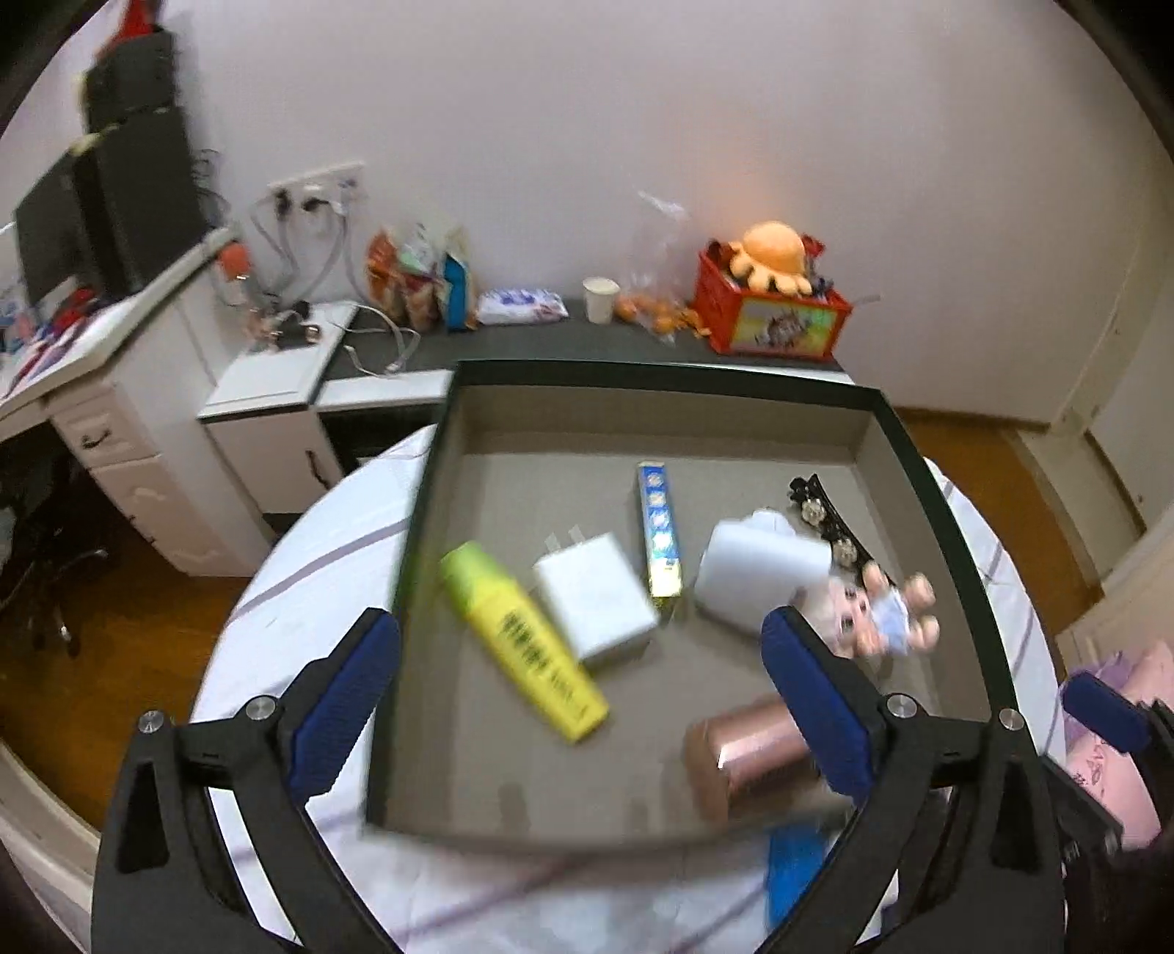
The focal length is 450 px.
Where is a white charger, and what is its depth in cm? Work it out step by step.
Position in the image: (594, 597)
Edge pixels: (555, 620), (637, 576)
Apparent size = sqrt((637 - 555)^2 + (620 - 576)^2) = 93 px
Actual size ≈ 4.1 cm
Distance from the camera = focal length * actual size / apparent size = 450 * 4.1 / 93 = 19.8 cm
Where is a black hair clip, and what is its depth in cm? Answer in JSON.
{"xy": [833, 525], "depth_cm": 23.7}
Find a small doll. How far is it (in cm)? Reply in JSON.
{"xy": [880, 609], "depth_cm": 17.0}
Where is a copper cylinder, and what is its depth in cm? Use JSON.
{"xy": [756, 756], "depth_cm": 13.0}
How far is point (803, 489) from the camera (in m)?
0.254
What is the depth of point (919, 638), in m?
0.156
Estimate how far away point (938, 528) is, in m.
0.200
